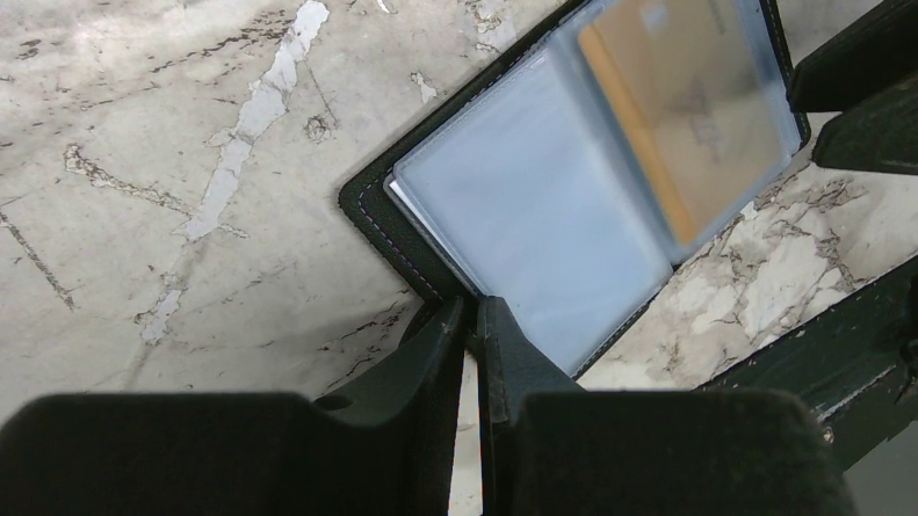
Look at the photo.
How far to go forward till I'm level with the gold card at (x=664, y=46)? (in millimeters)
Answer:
64mm ahead.
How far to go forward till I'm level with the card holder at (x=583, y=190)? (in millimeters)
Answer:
32mm ahead.
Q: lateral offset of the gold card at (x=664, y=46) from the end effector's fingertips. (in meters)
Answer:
0.06m to the right or so.
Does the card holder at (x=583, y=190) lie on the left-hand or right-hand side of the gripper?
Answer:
Confirmed: right.
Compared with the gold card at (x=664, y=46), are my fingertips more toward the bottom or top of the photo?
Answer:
The fingertips are nearer the bottom of the photo than the gold card at (x=664, y=46).
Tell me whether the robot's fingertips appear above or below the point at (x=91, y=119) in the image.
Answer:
In the image, the robot's fingertips are below the point at (x=91, y=119).
